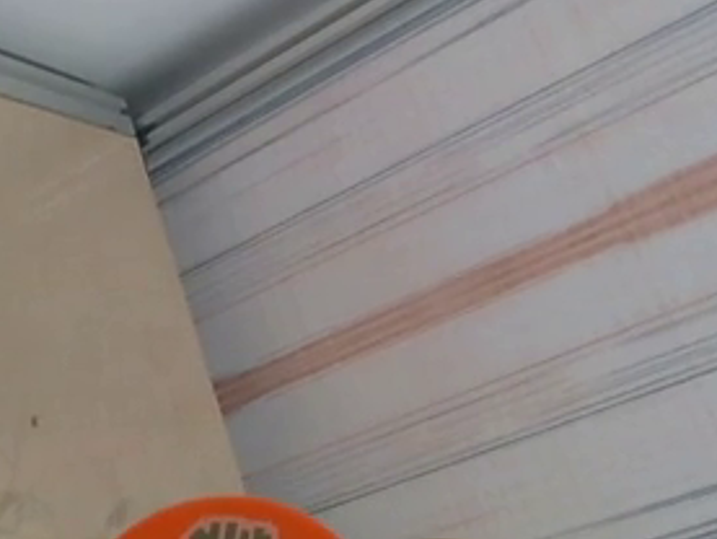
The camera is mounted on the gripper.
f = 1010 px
Prompt: Compute the depth difference, pixel <368, 66> minus pixel <161, 491>.
Response: Just about 15.9 centimeters.

Prompt: distance camera pixel <666, 452>
Response: 75.0 centimeters or so.

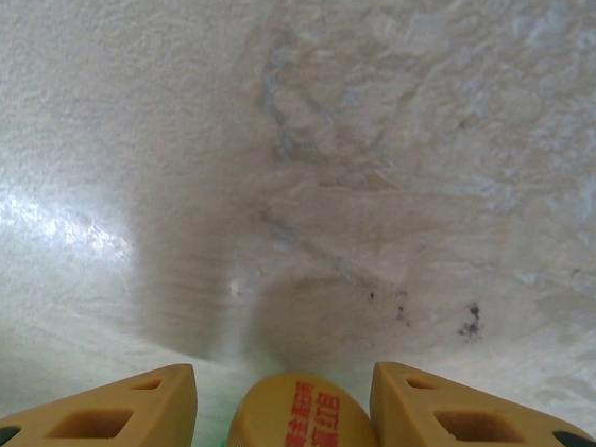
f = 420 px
Prompt: distance camera pixel <453, 227>
Response: 8.5 centimeters or so.

